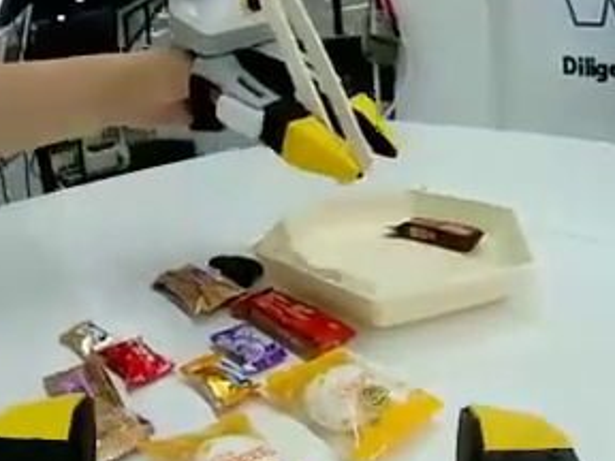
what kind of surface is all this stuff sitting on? it's all on a smooth white tabletop.
What's the camera depth reading for the container seen at (393, 259), in cm? Round it. Don't use digits. thirty-six centimetres
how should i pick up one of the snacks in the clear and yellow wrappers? grip it lightly by the edge of the wrapper so you don't crush what's inside.
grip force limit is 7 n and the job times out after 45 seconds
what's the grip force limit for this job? 7 n
If I'm looking through this camera, how far away is point (48, 297), in cm? Round it. Don't use digits. thirty-three centimetres
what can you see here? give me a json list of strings ["cream-colored tray", "wrapped snacks", "gripper with yellow fingertips", "white table", "person's arm"]
Tell me the distance from the camera to the chocolate bar seen at (436, 235). Use cm. Round it. Don't use digits. thirty-seven centimetres
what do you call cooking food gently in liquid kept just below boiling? simmering
